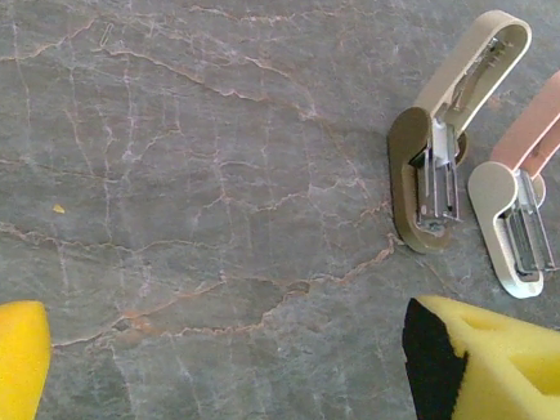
Question: from the fingertips, is the stapler at pixel (529, 183) under 50 cm away
Answer yes or no.
Answer: Yes

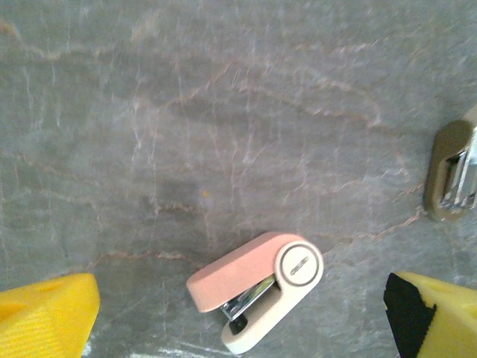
Question: from the fingertips, is the round white disc at pixel (299, 262) under 2.7 cm away
Answer yes or no.
Answer: No

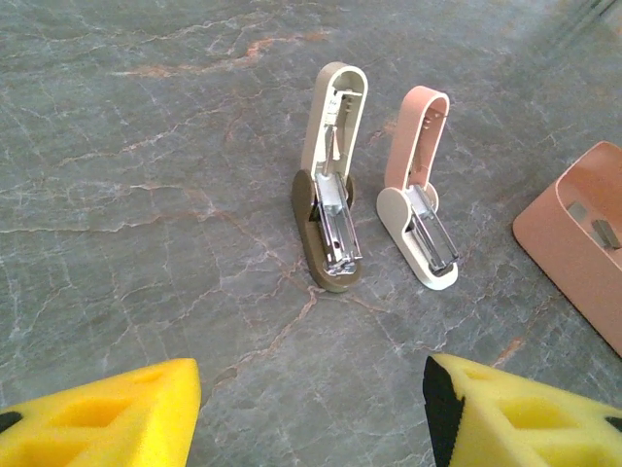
Question: from the fingertips, is the stapler at pixel (418, 199) under 10 cm away
Answer yes or no.
Answer: No

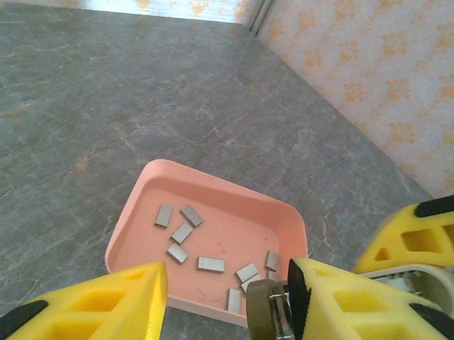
Question: from the fingertips, is the salmon-pink tray at pixel (213, 185) under 8.6 cm away
Answer yes or no.
Answer: No

